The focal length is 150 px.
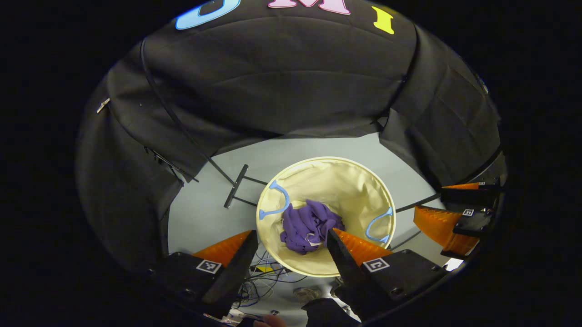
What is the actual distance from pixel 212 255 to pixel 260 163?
2.309 ft

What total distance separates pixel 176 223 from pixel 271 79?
967 mm

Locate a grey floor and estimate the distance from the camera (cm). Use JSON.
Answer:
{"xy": [204, 213], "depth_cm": 64.6}

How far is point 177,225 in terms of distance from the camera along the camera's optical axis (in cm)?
58.6

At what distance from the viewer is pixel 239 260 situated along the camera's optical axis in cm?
8.9

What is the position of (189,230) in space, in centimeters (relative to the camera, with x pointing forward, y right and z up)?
(58.5, -55.7, -41.0)

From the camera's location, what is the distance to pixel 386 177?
2.414 ft

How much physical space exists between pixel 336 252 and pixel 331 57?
23.35 inches

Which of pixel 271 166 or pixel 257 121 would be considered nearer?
pixel 257 121

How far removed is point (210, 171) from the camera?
0.757 m

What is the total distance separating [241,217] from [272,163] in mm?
361

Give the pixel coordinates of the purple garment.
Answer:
(308, 225)

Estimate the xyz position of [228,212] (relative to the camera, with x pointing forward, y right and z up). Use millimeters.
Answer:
(654, -317, -274)

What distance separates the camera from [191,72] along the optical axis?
33.7 cm

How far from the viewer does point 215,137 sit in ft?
2.166

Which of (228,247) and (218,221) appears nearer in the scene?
(228,247)

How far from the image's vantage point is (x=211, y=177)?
741 mm

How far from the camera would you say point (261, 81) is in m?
0.446

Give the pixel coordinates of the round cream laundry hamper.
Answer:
[345, 179]

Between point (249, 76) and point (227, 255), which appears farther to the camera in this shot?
point (249, 76)
